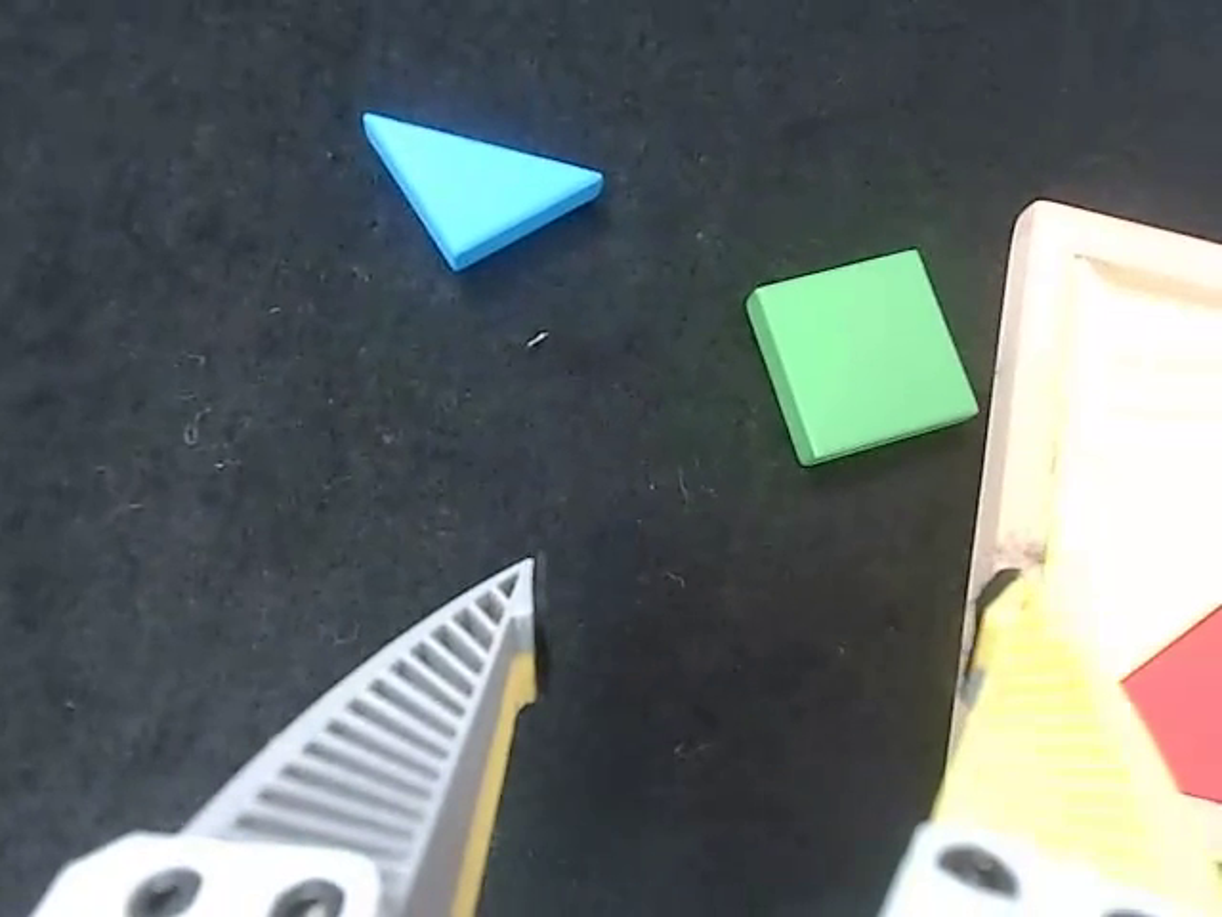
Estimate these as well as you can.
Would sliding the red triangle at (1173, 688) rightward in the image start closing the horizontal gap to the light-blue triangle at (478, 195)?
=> no
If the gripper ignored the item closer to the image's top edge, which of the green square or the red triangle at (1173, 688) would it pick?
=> the red triangle
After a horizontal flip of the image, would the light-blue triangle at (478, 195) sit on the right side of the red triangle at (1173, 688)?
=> yes
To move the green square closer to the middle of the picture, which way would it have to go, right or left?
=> left
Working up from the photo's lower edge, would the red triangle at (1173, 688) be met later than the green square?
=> no
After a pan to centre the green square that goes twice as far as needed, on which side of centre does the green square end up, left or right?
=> left
